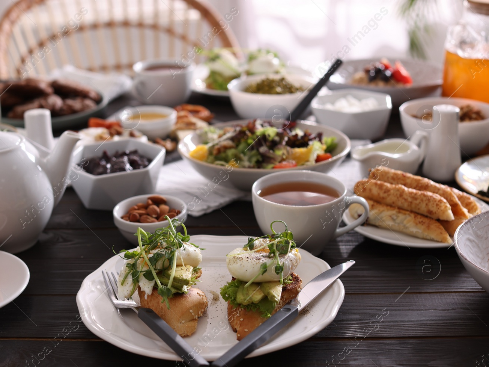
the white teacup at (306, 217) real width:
8.2 cm
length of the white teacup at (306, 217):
12.4 cm
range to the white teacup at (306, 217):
81.4 cm
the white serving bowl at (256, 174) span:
21.7 cm
